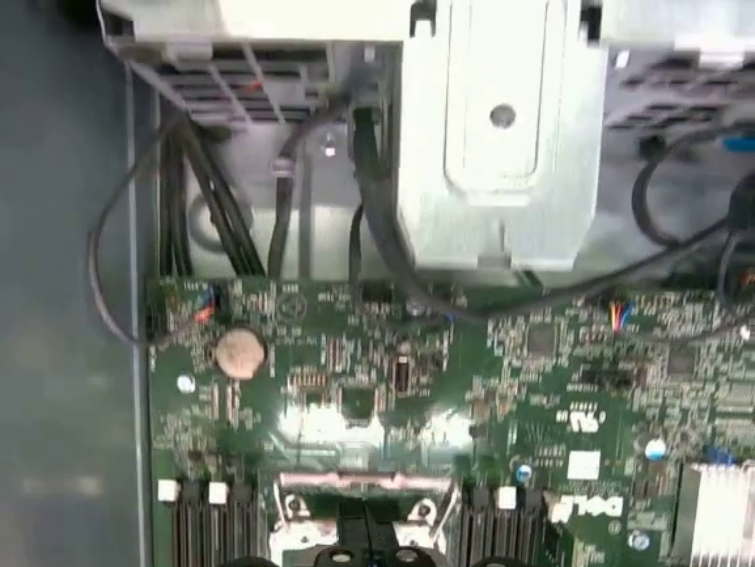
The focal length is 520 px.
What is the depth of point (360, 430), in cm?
22.3
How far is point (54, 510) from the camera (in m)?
0.16
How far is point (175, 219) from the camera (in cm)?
22.8
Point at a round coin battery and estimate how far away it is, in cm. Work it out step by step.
Location: (238, 351)
Endpoints: (221, 335), (256, 371)
Span in pixels = √((256 − 221)² + (371 − 335)²) = 50 px
True span ≈ 2.0 cm
Depth = focal length × true span ÷ span in pixels = 520 × 2.0 ÷ 50 = 20.8 cm
